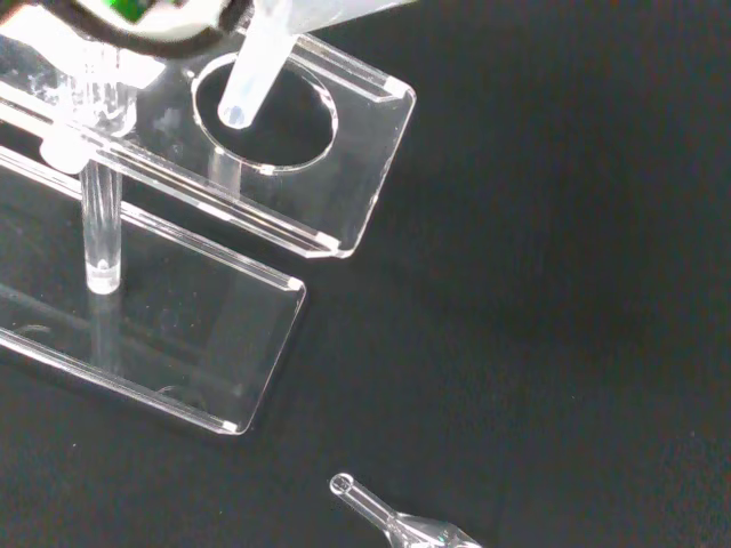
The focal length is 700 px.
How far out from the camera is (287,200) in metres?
0.212

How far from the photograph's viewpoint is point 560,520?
39.6 cm

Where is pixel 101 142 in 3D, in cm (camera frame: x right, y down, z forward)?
(-7.7, -3.9, 20.3)

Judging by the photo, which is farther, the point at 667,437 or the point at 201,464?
the point at 667,437

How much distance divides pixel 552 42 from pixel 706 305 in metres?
0.246

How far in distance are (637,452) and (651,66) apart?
1.152 ft

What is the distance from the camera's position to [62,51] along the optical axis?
203 mm

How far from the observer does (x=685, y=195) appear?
551 millimetres

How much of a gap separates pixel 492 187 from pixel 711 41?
32.5 cm

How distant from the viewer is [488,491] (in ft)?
1.280

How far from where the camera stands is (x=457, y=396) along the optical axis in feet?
1.346

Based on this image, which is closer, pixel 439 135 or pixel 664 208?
pixel 439 135

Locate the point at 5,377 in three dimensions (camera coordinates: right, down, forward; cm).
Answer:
(-17.5, 4.9, 33.9)

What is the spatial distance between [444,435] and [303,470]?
0.278 feet

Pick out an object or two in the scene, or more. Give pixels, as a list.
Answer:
- stem (251, 74)

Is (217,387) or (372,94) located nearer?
(372,94)

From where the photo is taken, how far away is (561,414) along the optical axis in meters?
0.427

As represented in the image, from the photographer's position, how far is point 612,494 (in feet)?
1.357
